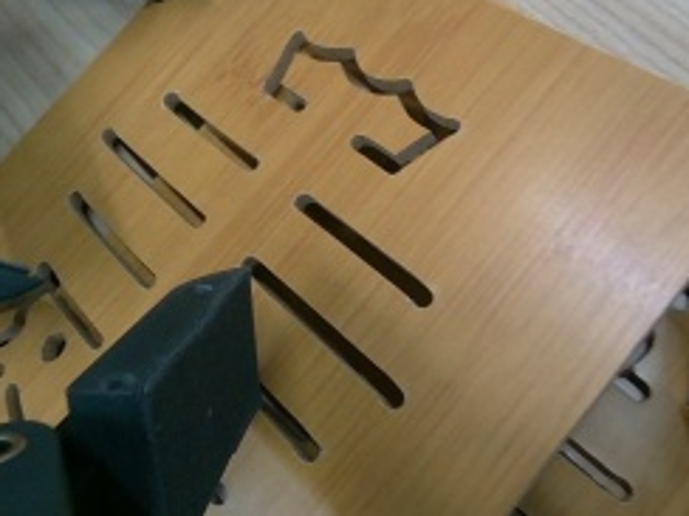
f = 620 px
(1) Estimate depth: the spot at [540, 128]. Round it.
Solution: Roughly 10 cm.
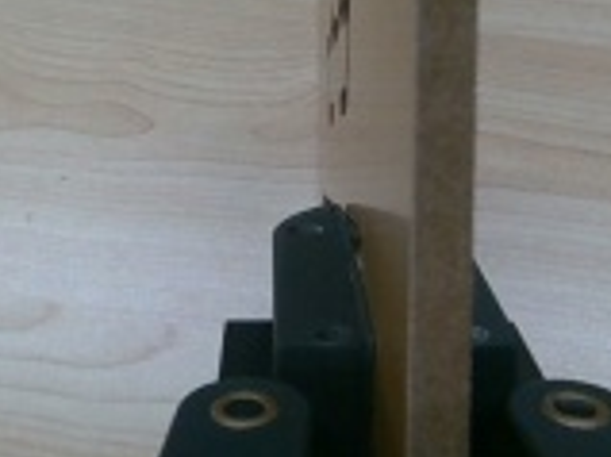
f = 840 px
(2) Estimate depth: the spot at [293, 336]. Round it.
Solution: Roughly 8 cm.
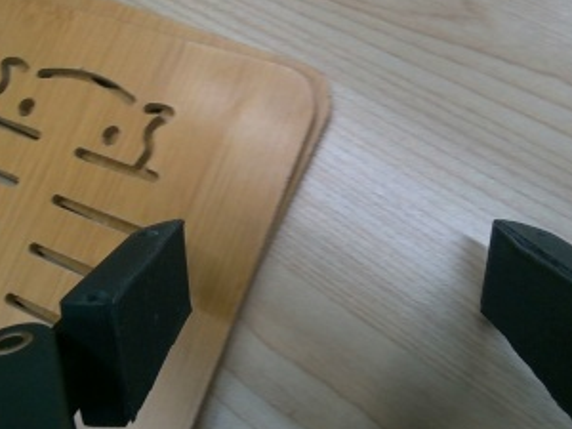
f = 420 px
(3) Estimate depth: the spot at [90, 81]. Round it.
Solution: Roughly 13 cm.
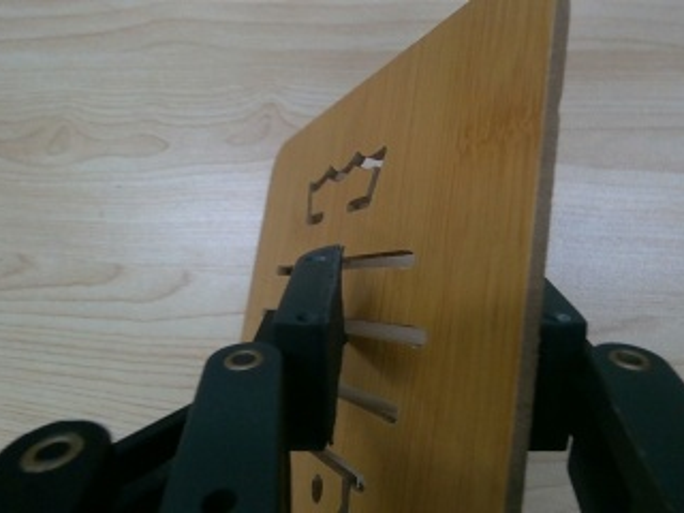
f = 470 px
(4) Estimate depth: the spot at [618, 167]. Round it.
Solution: Roughly 16 cm.
